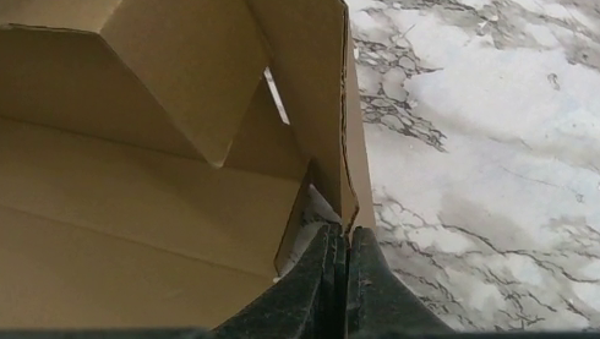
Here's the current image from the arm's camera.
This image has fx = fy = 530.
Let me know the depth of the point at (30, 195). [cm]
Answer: 34.3 cm.
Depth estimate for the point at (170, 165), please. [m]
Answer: 0.330 m.
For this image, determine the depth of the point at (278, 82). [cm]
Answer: 22.7 cm.
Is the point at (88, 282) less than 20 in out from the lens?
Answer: Yes.
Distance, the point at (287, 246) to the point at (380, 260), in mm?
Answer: 192 mm.
